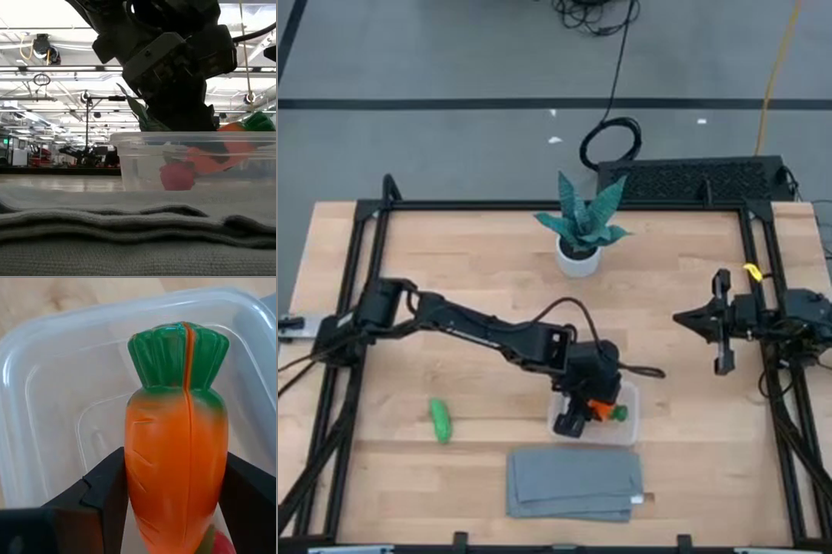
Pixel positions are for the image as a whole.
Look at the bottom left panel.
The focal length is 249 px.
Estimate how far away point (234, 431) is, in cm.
14.9
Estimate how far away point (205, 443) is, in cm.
7.8
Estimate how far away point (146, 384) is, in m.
0.089
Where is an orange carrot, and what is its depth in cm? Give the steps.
Position in the image: (175, 462)
Endpoints: (125, 440), (228, 437)
Size in the image = √((228 - 125)² + (440 - 437)²) = 103 px
True size ≈ 3.5 cm
Depth = focal length · true size / size in the image = 249 · 3.5 / 103 = 8.5 cm
